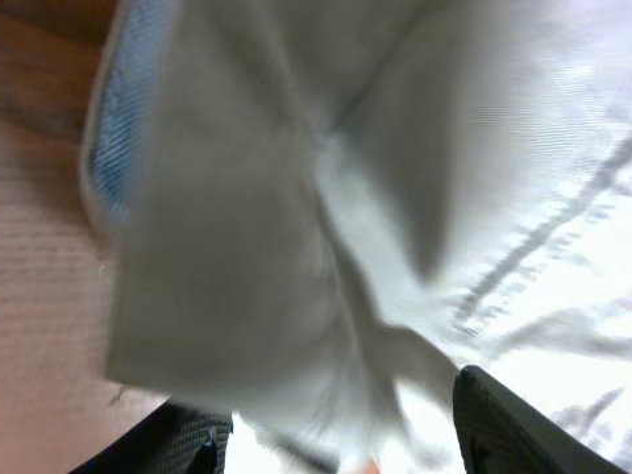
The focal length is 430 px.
Which is at less depth: point [577, 78] or point [116, 61]?
point [116, 61]

Which is at less depth: point [144, 437] or point [75, 204]?
point [144, 437]

From the camera, how far is point [364, 91]? Give it in mm. Leave out the unit.
97

Estimate the camera's range to point [443, 24]. Give it in mm. Leave out the unit.
92

Point [144, 437] and point [577, 78]: distance? Give it in mm. Leave out the unit.
130

Tell me the distance from the viewpoint to point [48, 115]. Give it in mm. Leave out the unit.
84

